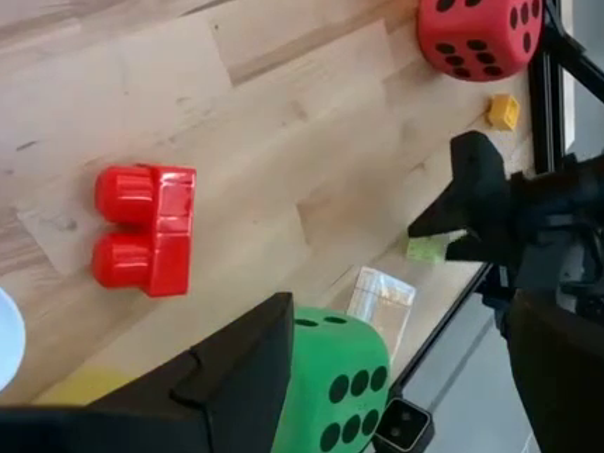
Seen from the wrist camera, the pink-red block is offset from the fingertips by 11 cm to the left.
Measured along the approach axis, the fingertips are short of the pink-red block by 11 cm.
